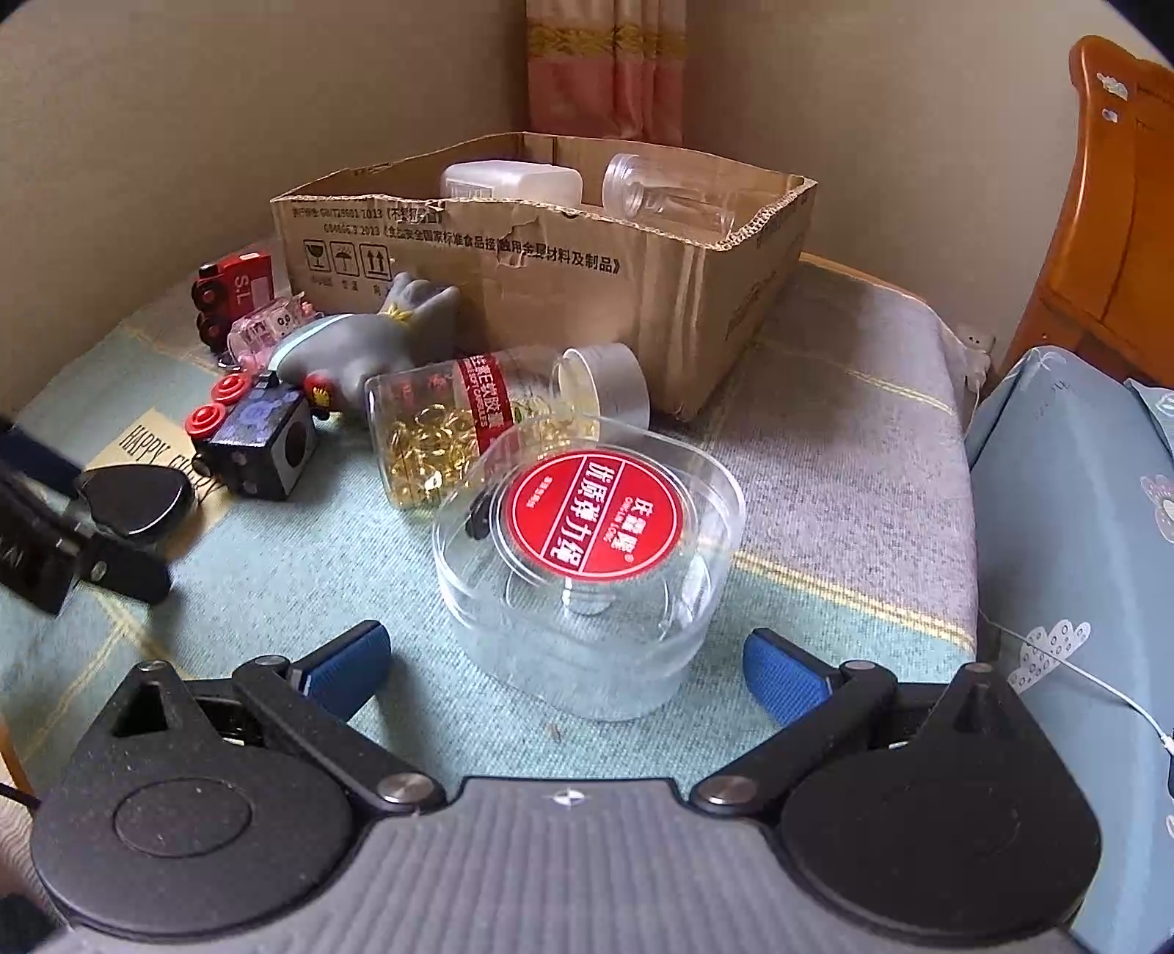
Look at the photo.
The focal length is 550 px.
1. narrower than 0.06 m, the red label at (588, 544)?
Yes
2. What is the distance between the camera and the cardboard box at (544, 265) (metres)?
Close to 0.194 m.
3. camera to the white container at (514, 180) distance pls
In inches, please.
12.0 in or so.
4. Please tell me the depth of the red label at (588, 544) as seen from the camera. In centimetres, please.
About 12.7 cm.
